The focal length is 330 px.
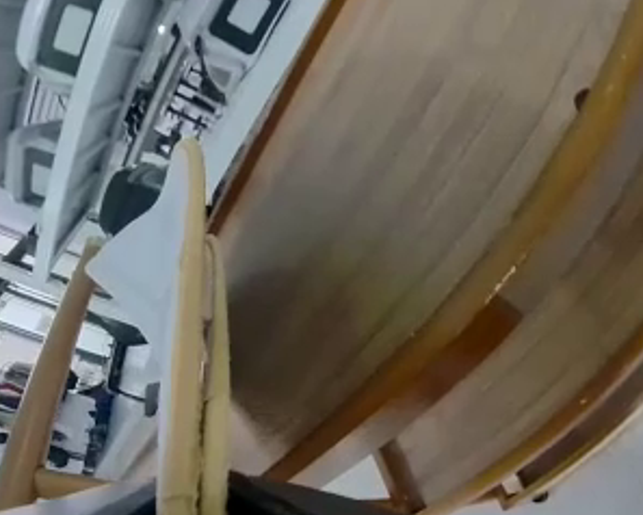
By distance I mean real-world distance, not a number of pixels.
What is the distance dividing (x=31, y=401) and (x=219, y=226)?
250 mm

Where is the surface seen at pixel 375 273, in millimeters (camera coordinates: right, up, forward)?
(23, -7, 148)

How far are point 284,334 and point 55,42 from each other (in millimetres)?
957

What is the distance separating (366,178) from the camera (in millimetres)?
180

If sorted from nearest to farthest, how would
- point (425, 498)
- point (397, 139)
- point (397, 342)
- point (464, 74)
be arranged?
point (397, 342)
point (464, 74)
point (397, 139)
point (425, 498)

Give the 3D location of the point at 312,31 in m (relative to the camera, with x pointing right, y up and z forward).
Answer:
(0.004, 0.212, 0.296)

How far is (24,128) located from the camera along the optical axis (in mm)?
762

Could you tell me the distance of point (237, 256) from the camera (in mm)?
278

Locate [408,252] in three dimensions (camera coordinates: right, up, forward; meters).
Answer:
(0.035, 0.002, 0.139)

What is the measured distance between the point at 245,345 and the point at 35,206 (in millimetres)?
1175

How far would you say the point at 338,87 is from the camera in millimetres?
243

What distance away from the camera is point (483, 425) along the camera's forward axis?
0.254 metres

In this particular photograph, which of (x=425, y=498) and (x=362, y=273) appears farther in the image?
(x=425, y=498)

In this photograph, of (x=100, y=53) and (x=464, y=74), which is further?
(x=100, y=53)

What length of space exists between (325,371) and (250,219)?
17.8 centimetres

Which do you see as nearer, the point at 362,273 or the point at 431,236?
the point at 431,236

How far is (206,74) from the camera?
905mm

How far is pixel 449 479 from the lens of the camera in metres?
0.251

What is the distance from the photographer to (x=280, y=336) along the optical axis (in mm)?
182

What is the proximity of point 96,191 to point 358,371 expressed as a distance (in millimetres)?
1478

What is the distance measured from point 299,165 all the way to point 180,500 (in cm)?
22.7

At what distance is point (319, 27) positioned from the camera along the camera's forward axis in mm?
294

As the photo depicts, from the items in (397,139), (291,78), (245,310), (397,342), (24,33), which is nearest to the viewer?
(397,342)
